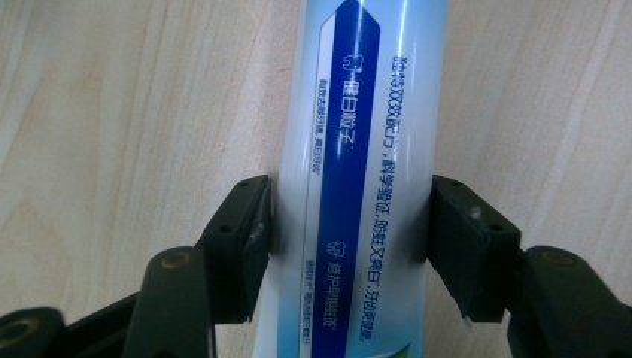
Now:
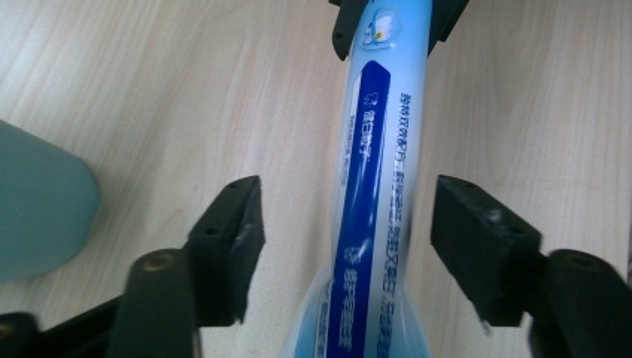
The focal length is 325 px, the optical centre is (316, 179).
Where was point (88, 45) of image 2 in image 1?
out of view
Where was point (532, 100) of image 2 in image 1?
out of view
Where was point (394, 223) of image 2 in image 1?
moved
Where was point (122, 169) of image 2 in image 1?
out of view
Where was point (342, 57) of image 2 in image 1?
moved
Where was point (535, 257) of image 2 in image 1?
on the gripper
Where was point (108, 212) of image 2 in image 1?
out of view
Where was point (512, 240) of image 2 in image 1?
on the gripper
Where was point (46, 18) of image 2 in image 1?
out of view
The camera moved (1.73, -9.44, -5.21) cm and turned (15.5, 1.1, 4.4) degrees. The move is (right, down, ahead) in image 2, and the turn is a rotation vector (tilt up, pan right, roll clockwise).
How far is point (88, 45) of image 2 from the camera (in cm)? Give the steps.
Same point in image 1: out of view, so can't triangulate
Depth by eye ≈ 20.1 cm
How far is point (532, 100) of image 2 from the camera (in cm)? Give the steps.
Same point in image 1: out of view, so can't triangulate
Depth by eye ≈ 18.6 cm
